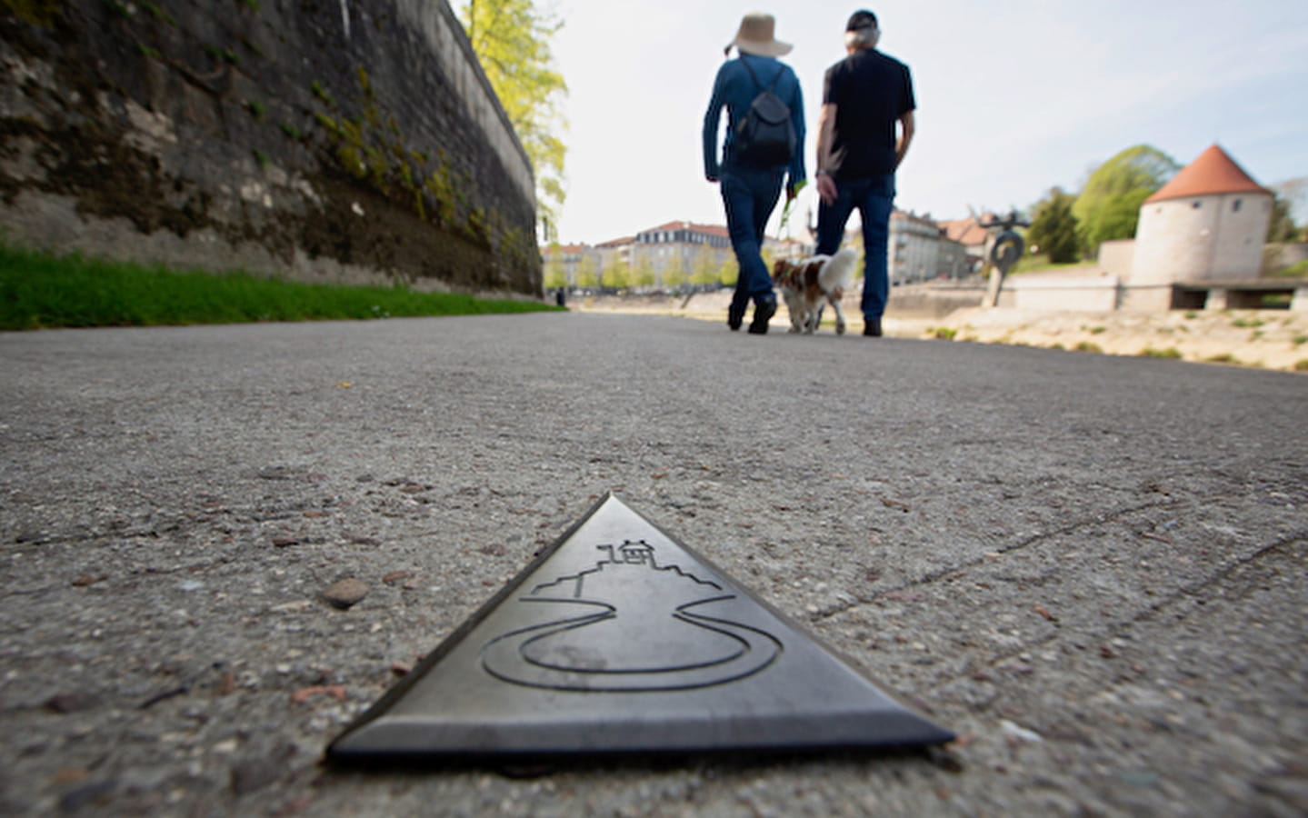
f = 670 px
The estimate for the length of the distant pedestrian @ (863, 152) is six feet.
